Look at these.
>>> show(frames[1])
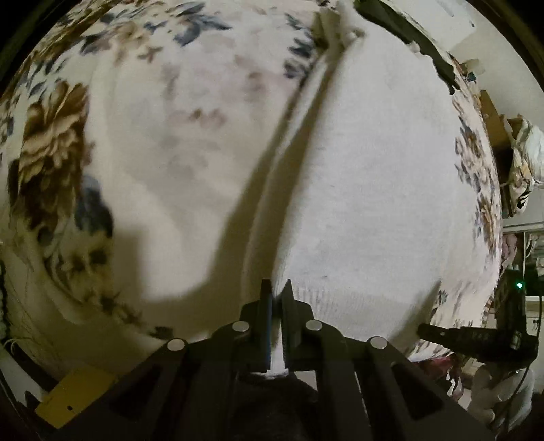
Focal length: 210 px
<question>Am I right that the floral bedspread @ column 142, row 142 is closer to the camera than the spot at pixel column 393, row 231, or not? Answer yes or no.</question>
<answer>yes</answer>
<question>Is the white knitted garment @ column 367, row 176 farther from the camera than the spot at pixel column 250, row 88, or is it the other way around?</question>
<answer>white knitted garment @ column 367, row 176</answer>
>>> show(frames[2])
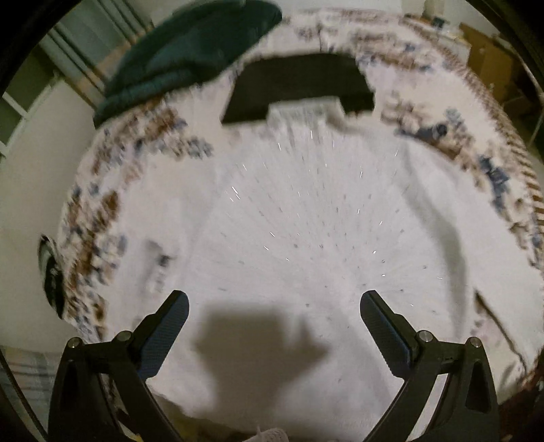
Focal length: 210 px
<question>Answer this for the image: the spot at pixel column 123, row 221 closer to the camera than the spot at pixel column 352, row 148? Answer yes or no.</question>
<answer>no</answer>
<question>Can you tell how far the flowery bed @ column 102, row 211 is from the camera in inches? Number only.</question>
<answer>17.5</answer>
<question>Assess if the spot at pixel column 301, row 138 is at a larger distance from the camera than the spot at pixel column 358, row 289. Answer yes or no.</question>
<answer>yes</answer>
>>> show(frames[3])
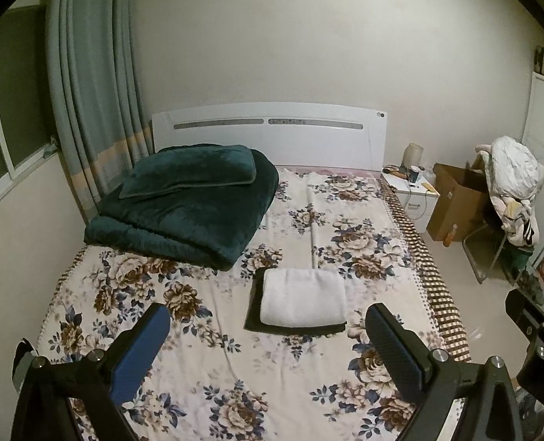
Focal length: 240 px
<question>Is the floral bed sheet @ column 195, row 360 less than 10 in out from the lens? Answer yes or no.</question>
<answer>no</answer>
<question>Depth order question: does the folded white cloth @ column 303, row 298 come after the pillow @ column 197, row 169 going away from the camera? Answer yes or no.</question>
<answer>no</answer>
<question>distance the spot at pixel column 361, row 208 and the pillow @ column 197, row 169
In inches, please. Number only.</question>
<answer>34.4</answer>
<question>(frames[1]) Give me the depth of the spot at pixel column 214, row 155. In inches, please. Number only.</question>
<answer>5.3</answer>
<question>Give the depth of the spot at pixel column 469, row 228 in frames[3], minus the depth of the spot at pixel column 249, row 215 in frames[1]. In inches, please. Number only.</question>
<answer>55.5</answer>
